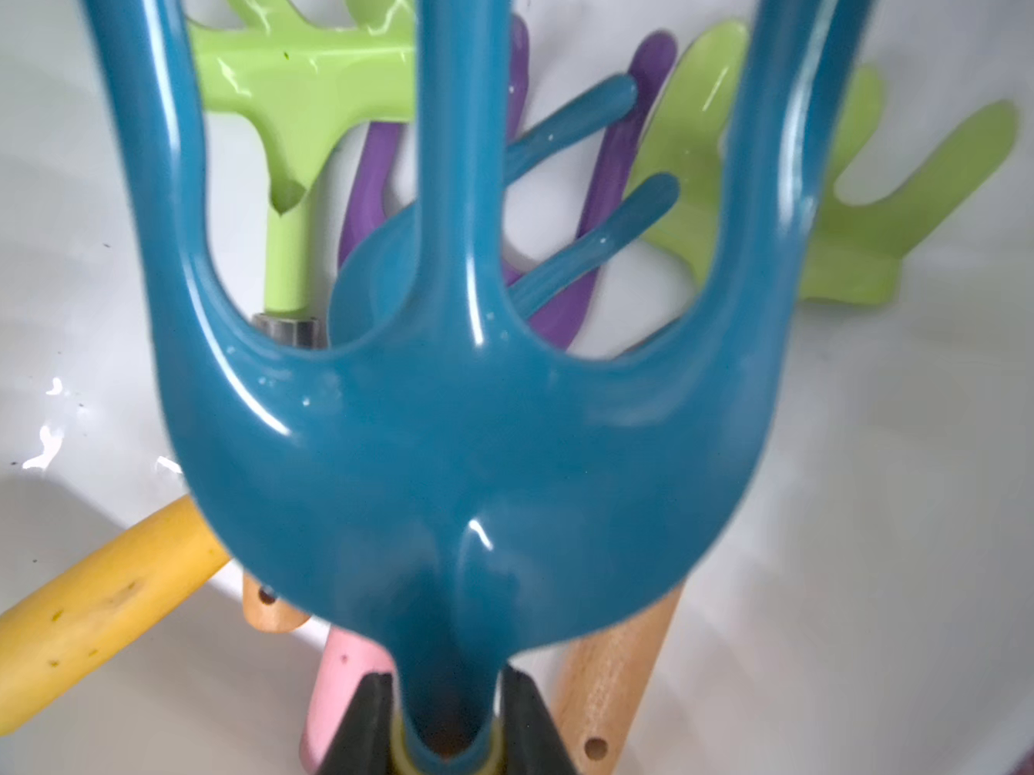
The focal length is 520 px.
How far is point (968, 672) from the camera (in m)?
0.091
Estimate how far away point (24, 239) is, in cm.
14.7
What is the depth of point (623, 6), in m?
0.134
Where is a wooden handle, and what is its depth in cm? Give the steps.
Position in the image: (95, 608)
Endpoints: (51, 581), (105, 660)
Size in pixels = sqrt((105 - 51)^2 + (660 - 581)^2) = 96 px
True size: about 2.3 cm
Depth = focal length * true size / size in pixels = 520 * 2.3 / 96 = 12.5 cm
